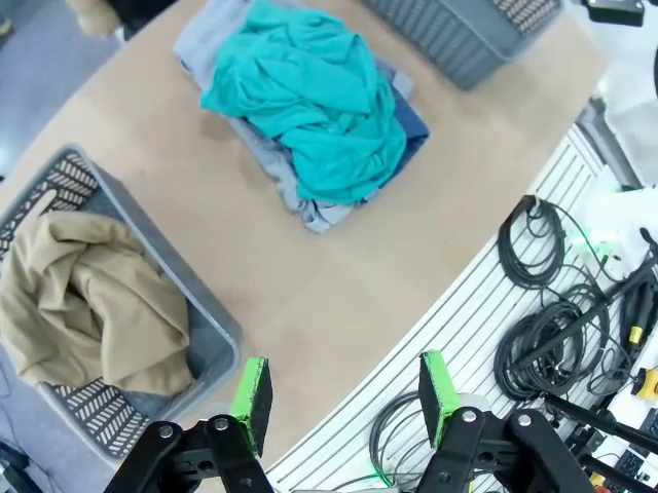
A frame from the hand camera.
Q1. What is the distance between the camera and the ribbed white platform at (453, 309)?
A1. It's about 652 millimeters away.

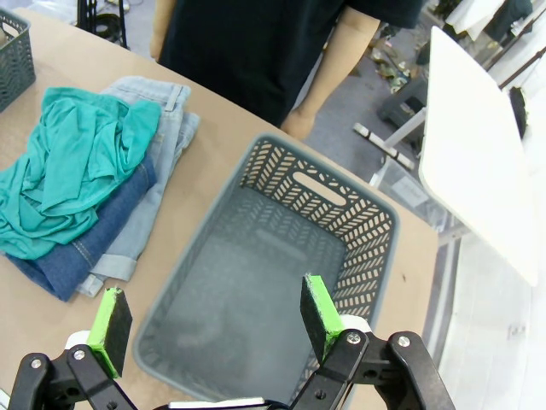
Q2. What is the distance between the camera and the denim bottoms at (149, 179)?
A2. It's about 386 millimeters away.

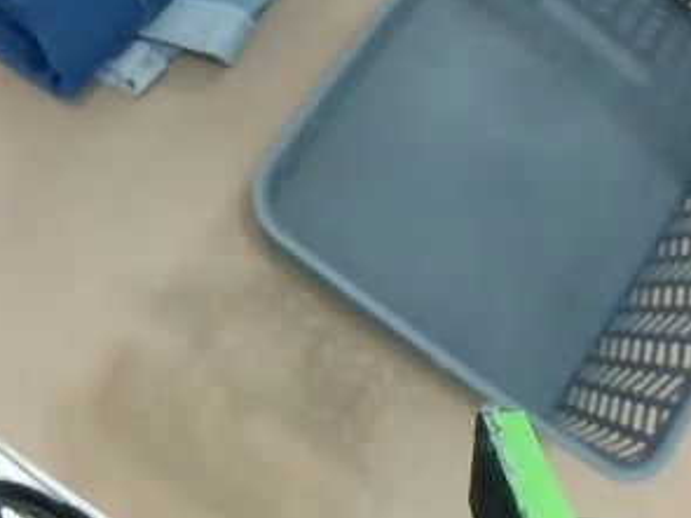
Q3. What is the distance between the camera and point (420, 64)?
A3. It's about 477 millimeters away.

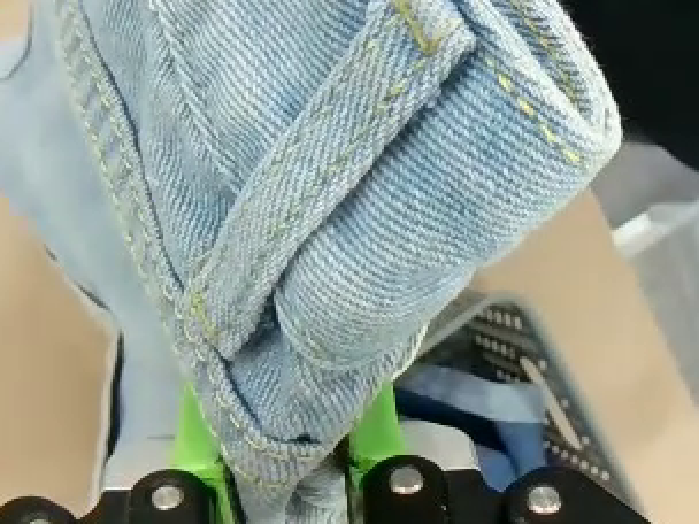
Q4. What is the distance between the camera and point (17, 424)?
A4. It's about 526 millimeters away.

